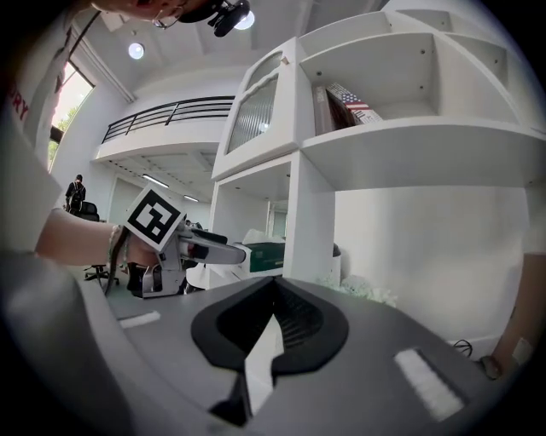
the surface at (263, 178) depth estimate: 11.3 in
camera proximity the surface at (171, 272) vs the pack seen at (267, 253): the surface at (171, 272)
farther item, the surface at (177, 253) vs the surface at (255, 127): the surface at (255, 127)
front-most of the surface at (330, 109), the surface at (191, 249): the surface at (191, 249)
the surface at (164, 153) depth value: 82.5 in
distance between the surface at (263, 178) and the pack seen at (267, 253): 6.5 in
